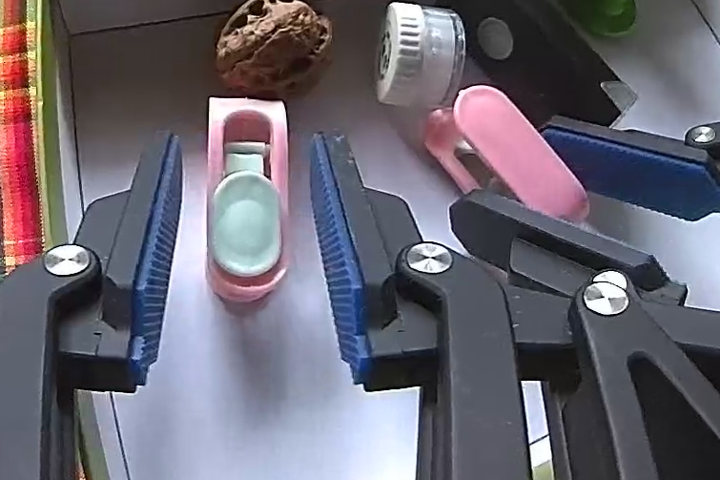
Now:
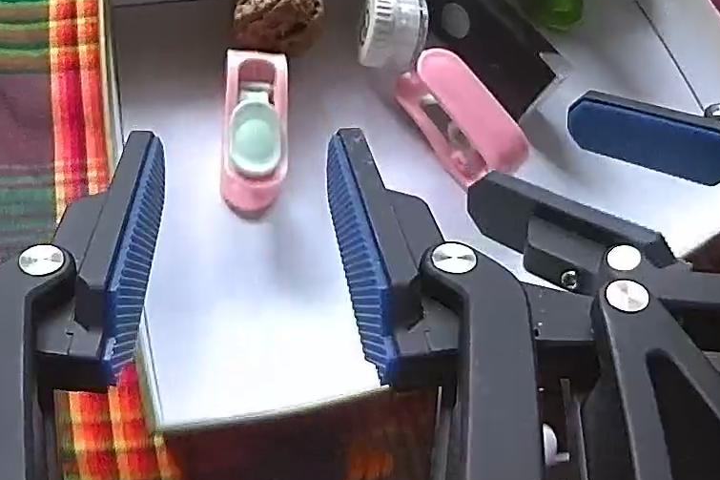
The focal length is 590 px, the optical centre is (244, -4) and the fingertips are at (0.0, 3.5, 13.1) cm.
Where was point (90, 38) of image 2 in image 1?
[41, 78]
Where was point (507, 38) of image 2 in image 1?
[559, 62]
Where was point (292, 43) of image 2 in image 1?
[292, 84]
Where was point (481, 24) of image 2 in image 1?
[526, 43]
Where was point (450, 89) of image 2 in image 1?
[494, 136]
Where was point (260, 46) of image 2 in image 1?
[252, 90]
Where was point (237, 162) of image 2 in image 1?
[224, 260]
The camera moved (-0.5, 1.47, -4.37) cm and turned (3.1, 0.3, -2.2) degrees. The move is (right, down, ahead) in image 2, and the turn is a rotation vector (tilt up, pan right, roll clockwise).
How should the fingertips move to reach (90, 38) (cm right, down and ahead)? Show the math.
Match in image 1: (41, 78)
Lens distortion: small
Corrected for the turn = (41, 78) rotated by (-3.1, -0.3, 2.2) degrees = (32, 103)
Shift in y = 103 - 38 = 65 px
Pixels from centre = 103 - (-4) = 107 px
Depth = (focal length × move down - pixels from centre × move ahead) / shift = (590 × 1.47 - 107 × (-4.37)) / 65 = (867.3 - (-467.59)) / 65 = 1334.89 / 65 = 20.5 cm
Right of the camera = (x - centre x) × depth / focal length = (90 - 244) × 20.5 / 590 = -5.4 cm
Down from the camera = (y - centre y) × depth / focal length = (38 - (-4)) × 20.5 / 590 = 1.5 cm
From the fingertips = (right, down, depth) - fingertips = (-5.4, 1.5, 20.5) - (0.0, 3.5, 13.1) = (-5.4, -2.0, 7.4) cm
Between the fingers? no
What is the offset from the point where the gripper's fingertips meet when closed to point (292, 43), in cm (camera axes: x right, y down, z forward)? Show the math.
Match in image 1: (292, 84)
Lens distortion: small
Corrected for the turn = (292, 84) rotated by (-3.1, -0.3, 2.2) degrees = (285, 119)
Shift in y = 119 - 43 = 76 px
Pixels from centre = 119 - (-4) = 123 px
Depth = (focal length × move down - pixels from centre × move ahead) / shift = (590 × 1.47 - 123 × (-4.37)) / 76 = (867.3 - (-537.51)) / 76 = 1404.81 / 76 = 18.5 cm
Right of the camera = (x - centre x) × depth / focal length = (292 - 244) × 18.5 / 590 = 1.5 cm
Down from the camera = (y - centre y) × depth / focal length = (43 - (-4)) × 18.5 / 590 = 1.5 cm
From the fingertips = (right, down, depth) - fingertips = (1.5, 1.5, 18.5) - (0.0, 3.5, 13.1) = (1.5, -2.0, 5.4) cm
Between the fingers? no
